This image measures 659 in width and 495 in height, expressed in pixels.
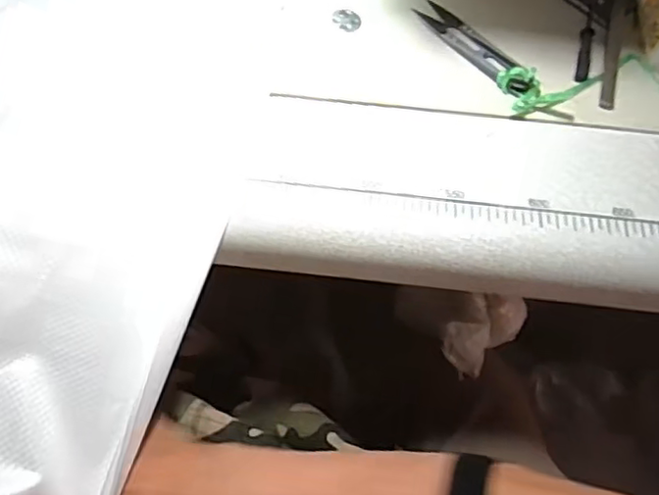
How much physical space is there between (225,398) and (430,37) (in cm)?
31.9

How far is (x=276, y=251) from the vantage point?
1.198 ft

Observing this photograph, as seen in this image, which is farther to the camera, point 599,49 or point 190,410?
point 190,410

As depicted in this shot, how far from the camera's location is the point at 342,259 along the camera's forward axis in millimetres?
368

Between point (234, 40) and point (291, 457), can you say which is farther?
point (234, 40)

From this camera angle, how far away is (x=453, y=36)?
1.396 ft

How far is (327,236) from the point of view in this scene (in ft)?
1.192

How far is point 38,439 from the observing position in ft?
0.996

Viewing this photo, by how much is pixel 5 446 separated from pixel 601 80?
0.408 metres

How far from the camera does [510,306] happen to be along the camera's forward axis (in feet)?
1.754

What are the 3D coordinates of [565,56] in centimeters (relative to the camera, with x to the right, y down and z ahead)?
(15.9, -12.9, 42.3)

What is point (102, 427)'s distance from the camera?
12.51 inches

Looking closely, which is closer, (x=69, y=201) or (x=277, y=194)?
(x=69, y=201)

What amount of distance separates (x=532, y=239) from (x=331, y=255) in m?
0.116

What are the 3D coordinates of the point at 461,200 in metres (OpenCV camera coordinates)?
(0.078, -0.028, 0.374)

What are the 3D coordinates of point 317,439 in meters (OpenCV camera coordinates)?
(-0.010, 0.144, 0.479)

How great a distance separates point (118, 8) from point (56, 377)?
0.219 meters

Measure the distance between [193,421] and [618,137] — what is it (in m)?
0.357

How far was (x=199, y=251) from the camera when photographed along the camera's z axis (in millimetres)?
349

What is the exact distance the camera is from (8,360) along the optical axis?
300mm

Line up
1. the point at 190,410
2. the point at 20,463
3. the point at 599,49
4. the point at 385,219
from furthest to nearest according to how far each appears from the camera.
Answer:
the point at 190,410
the point at 599,49
the point at 385,219
the point at 20,463

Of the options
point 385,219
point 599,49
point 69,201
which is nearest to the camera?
point 69,201

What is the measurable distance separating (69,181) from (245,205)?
0.324 feet
